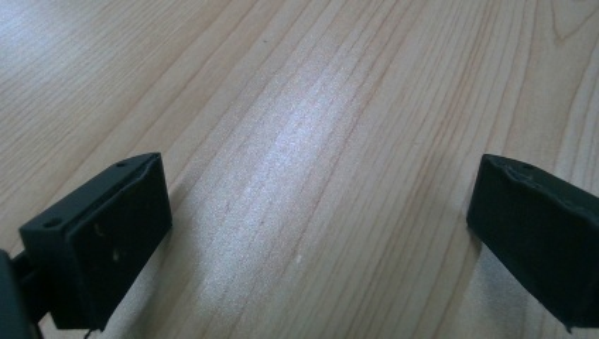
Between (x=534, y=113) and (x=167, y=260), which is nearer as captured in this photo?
(x=167, y=260)

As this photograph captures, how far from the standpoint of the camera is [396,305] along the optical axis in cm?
8.7

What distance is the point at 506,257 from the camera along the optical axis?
7.4 centimetres

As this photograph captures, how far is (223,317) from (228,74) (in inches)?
3.30

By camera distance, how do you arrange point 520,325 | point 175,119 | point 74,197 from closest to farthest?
point 74,197, point 520,325, point 175,119

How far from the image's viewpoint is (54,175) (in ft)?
0.327

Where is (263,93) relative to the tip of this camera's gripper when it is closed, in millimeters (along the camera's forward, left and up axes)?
(1, 23, 34)

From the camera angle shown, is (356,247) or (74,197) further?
(356,247)

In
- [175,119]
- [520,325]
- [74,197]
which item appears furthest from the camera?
[175,119]

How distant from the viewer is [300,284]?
0.290ft

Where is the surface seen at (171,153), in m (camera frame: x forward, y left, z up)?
(0.104, 0.043, 0.005)

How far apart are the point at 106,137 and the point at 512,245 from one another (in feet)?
0.410

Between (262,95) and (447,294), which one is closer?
(447,294)

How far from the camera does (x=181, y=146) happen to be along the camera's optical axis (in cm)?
10.5

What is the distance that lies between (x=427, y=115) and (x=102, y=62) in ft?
0.410

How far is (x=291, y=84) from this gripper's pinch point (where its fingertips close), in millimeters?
41

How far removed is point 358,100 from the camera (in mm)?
113

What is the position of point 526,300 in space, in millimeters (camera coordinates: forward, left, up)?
(88, -66, -38)

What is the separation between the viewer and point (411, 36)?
126 mm

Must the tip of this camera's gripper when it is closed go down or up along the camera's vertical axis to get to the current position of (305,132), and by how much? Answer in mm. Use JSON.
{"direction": "up", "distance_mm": 20}

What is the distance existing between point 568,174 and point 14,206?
0.182 m

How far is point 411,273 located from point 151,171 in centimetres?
7.8

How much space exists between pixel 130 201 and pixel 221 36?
83mm

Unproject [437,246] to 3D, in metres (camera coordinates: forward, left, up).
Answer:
(0.093, -0.043, -0.024)

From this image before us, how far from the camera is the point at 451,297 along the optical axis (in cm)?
8.8

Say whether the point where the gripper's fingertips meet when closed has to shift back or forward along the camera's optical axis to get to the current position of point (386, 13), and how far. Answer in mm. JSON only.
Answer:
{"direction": "forward", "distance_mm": 18}

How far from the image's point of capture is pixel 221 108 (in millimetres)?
111
